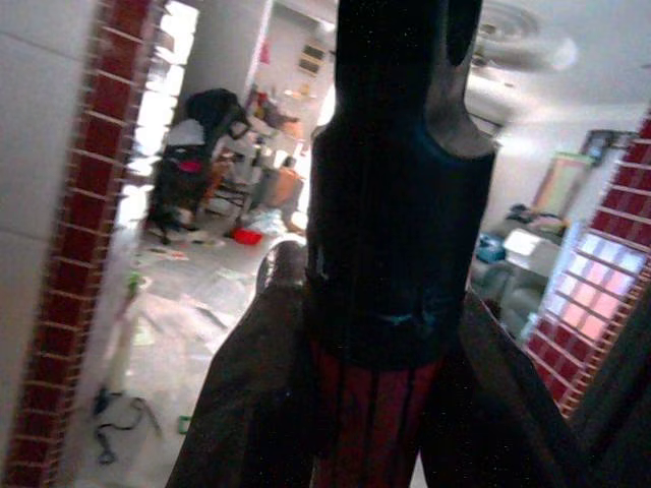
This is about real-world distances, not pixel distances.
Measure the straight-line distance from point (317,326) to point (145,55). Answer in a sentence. The estimated distance from point (145,55) to point (317,326) is 21.0 in.
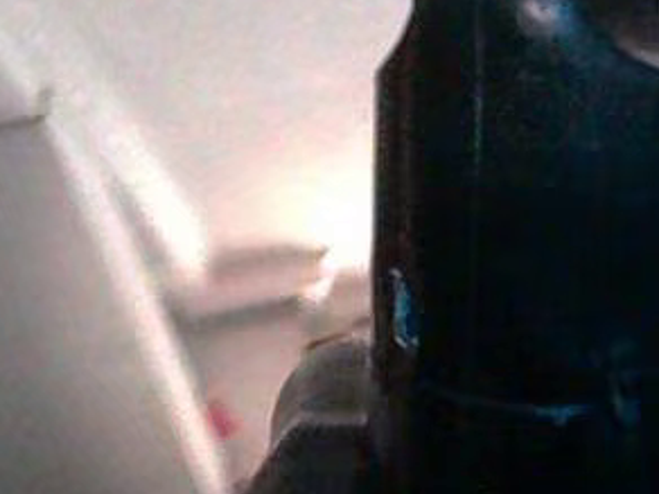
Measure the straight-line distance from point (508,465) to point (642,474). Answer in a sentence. The estimated distance from point (642,474) to point (508,465) is 0.3 in.
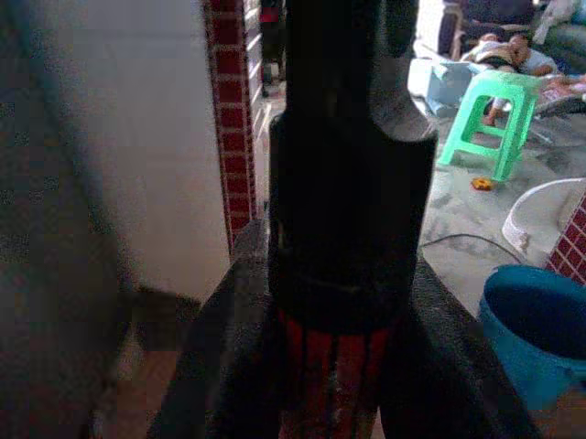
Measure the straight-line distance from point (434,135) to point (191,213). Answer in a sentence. The estimated distance from point (191,213) to point (434,135) is 32.2 in.
